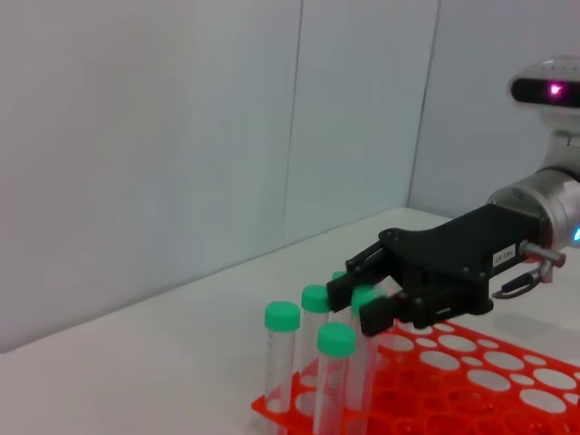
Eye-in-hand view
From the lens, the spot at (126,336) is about 50 centimeters away.
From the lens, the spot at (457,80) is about 92 centimeters away.
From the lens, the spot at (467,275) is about 34 centimeters away.
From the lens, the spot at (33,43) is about 41 centimeters away.
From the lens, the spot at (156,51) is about 50 centimeters away.
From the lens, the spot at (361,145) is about 83 centimeters away.
